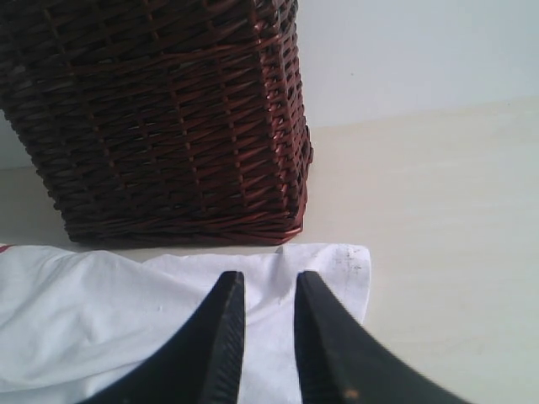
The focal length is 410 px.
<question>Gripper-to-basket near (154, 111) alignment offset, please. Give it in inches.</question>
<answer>4 in to the left and 0 in up, then it's aligned.</answer>
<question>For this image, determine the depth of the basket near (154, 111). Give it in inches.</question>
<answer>The depth is 15 in.</answer>
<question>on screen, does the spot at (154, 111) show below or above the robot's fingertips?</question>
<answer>The spot at (154, 111) appears above the robot's fingertips in the picture.</answer>
